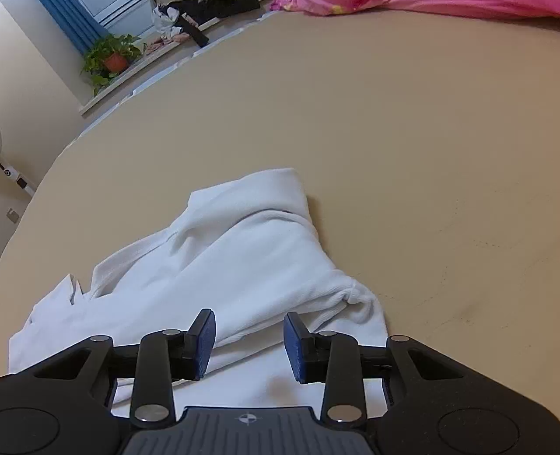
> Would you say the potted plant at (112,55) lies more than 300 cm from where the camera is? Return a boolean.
false
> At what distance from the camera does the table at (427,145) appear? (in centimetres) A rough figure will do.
Roughly 33 cm from the viewpoint.
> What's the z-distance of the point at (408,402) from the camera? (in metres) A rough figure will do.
About 0.06 m from the camera.
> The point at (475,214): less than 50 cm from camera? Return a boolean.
true
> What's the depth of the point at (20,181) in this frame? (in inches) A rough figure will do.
Somewhere near 68 in.
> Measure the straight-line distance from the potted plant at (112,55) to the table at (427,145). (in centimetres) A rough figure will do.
Around 237 cm.
